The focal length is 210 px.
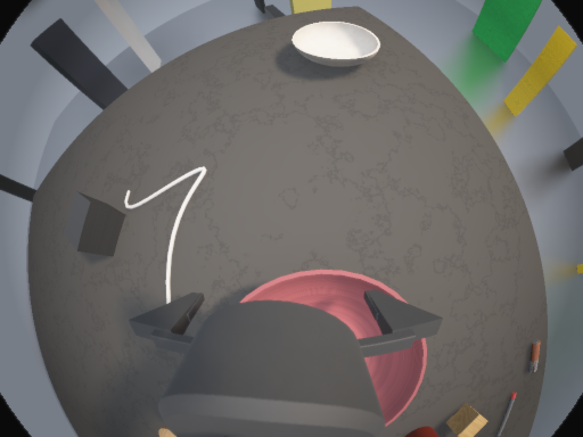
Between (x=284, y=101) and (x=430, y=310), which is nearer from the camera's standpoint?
(x=430, y=310)

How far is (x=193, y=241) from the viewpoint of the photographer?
0.198m

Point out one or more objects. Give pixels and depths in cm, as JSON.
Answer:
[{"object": "bowl", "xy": [336, 43], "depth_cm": 24.0}, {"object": "block", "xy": [93, 225], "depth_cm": 17.3}]

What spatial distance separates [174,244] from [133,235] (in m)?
0.073

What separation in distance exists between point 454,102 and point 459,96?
0.025m

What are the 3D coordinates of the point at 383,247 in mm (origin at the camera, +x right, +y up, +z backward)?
(81, -26, -173)

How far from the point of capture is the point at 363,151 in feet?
0.644

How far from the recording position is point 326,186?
0.193m

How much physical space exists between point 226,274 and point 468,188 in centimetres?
26.9

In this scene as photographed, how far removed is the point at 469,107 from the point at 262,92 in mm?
292

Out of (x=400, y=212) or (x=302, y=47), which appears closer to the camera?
(x=400, y=212)

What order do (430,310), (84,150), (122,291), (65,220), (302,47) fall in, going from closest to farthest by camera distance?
(430,310) < (122,291) < (302,47) < (65,220) < (84,150)

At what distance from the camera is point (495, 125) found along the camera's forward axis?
0.922 metres

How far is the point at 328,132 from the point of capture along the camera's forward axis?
0.206 metres

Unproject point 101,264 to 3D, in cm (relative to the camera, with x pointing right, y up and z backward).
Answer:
(-27.2, -6.6, -21.1)

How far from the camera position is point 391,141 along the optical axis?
0.195 m

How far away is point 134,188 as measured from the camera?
0.228 m

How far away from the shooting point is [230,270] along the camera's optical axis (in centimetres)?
18.7
